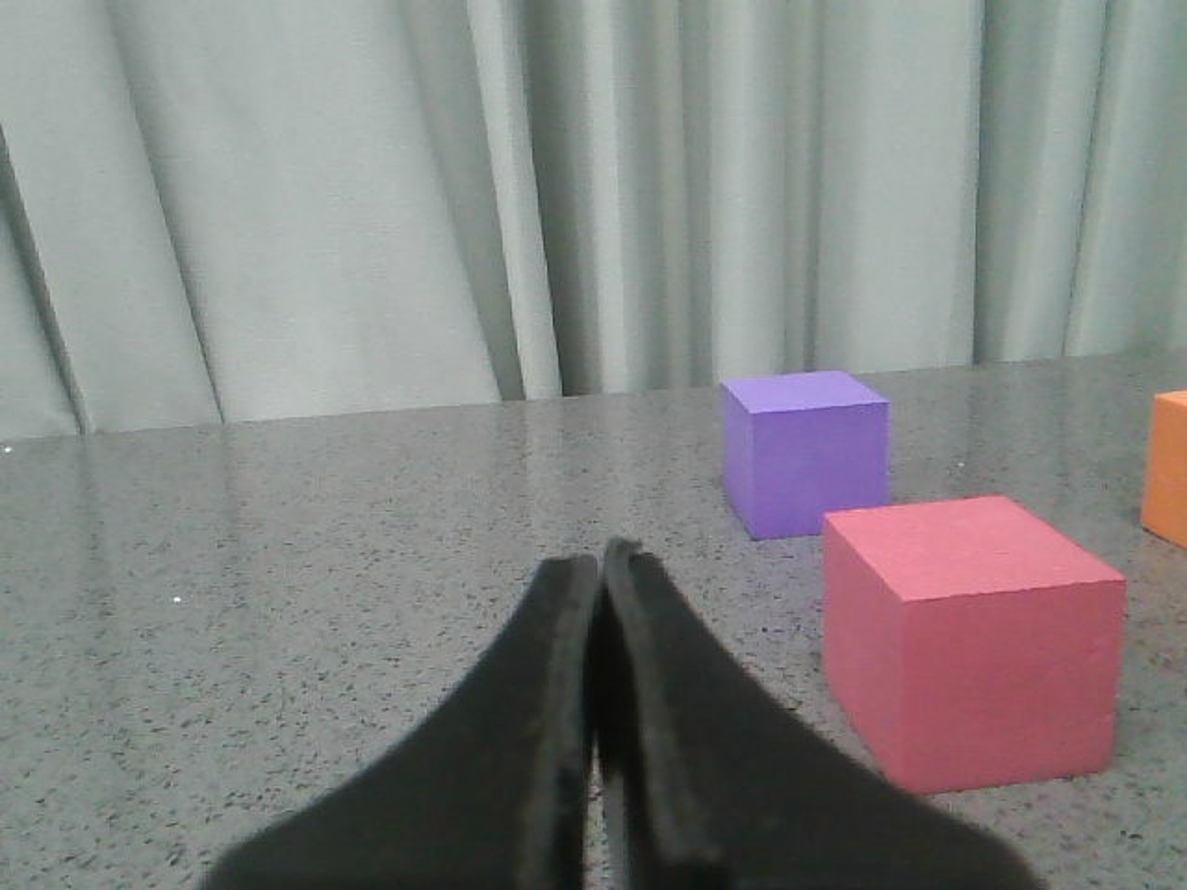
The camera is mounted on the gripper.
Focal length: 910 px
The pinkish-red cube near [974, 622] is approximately 3.3 inches in width.
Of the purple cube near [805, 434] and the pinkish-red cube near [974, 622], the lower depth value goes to the pinkish-red cube.
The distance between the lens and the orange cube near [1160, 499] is 15.1 inches.
